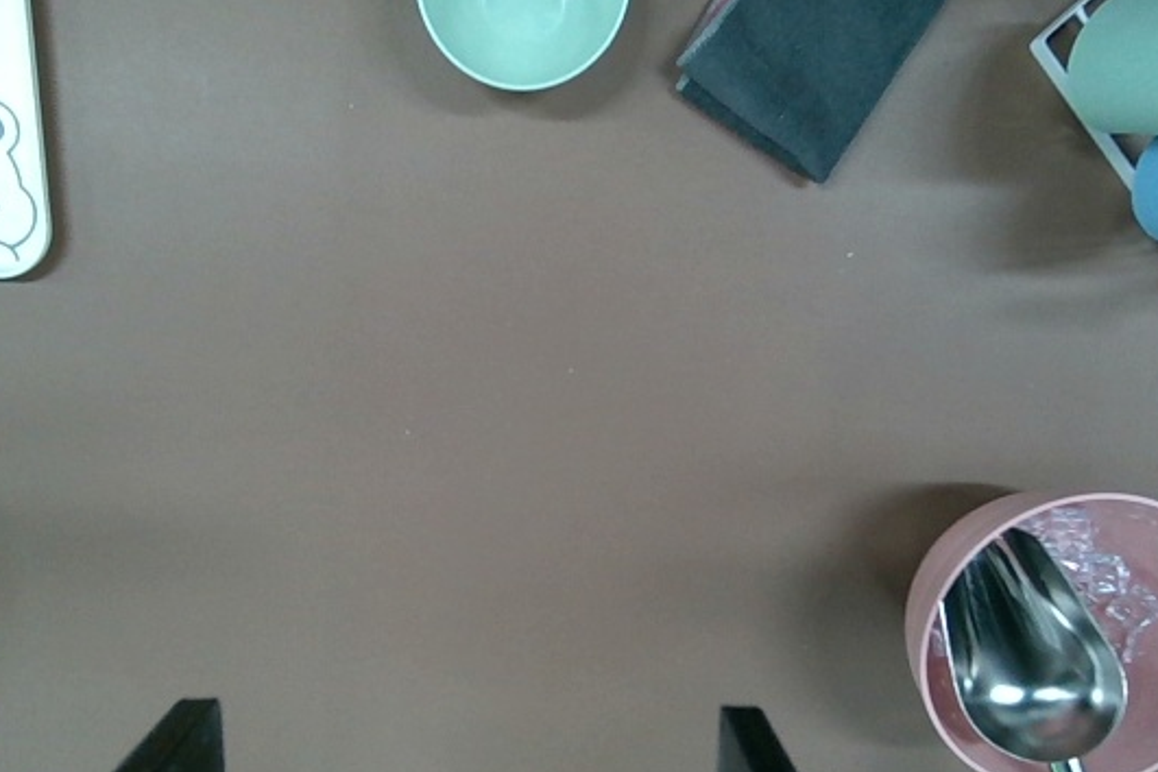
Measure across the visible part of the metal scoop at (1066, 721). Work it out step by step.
True size: about 7.9 cm
Edges: (1014, 755), (1125, 683)
Size in the image = sqrt((1125 - 1014)^2 + (755 - 683)^2) = 132 px
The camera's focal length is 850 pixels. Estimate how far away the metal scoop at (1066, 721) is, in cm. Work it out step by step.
Distance = focal length * true size / size in the image = 850 * 7.9 / 132 = 50.9 cm
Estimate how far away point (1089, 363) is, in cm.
55.2
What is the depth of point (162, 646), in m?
0.601
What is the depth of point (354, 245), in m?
0.542
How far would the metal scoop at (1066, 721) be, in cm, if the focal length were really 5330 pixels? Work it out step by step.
Distance = focal length * true size / size in the image = 5330 * 7.9 / 132 = 319.0 cm
